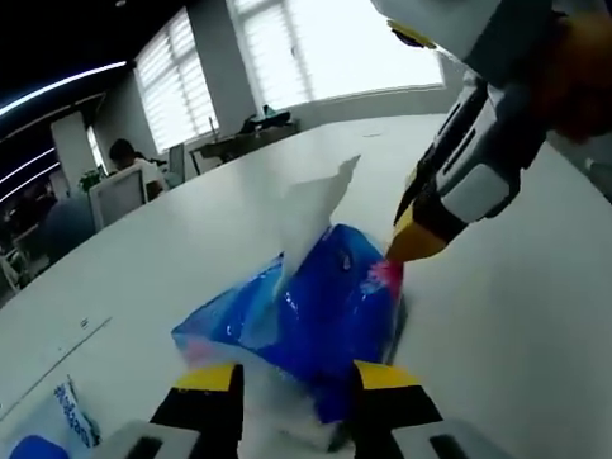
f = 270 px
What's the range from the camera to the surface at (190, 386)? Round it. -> ~8 centimeters.
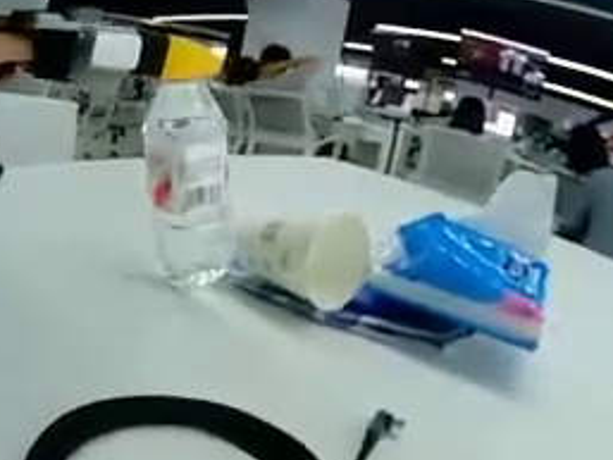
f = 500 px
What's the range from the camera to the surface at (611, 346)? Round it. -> ~45 centimeters.
